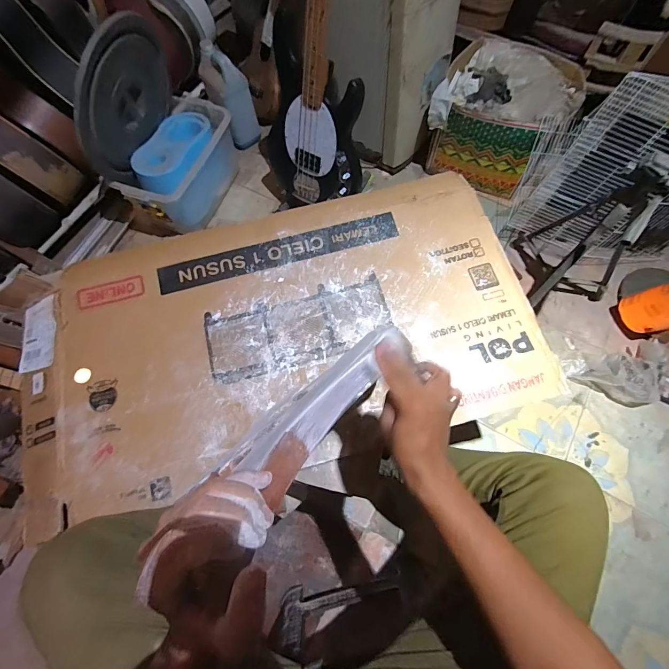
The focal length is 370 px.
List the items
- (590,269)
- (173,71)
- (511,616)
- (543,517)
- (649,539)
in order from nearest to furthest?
(511,616) → (543,517) → (649,539) → (590,269) → (173,71)

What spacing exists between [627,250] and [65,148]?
5.845 feet

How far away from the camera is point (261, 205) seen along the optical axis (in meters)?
1.39

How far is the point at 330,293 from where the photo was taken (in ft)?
2.44

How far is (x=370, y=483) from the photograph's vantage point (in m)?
1.00

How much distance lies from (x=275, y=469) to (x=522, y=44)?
1474 millimetres

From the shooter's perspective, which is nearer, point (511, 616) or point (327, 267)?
point (511, 616)

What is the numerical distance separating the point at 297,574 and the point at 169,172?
1206 mm

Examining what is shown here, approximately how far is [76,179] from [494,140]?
1341 millimetres

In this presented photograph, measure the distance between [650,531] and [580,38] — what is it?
4.748ft

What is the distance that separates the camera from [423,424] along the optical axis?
0.40 meters

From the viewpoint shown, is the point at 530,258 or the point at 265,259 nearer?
the point at 265,259

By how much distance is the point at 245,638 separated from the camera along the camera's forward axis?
0.21 metres

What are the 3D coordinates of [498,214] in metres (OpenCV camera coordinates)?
(0.589, -0.433, 1.315)

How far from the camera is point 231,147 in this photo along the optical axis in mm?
1284

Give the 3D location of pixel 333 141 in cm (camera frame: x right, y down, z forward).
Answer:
(-0.4, -54.3, 103.0)

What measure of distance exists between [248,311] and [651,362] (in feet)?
3.63

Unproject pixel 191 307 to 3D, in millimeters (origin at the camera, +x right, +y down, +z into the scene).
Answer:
(-289, -55, 741)

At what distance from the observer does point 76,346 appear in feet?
2.36

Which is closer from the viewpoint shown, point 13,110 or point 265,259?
point 265,259

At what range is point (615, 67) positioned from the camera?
3.605 feet

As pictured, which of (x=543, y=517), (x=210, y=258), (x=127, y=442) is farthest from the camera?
(x=210, y=258)

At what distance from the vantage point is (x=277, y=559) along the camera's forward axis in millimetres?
945
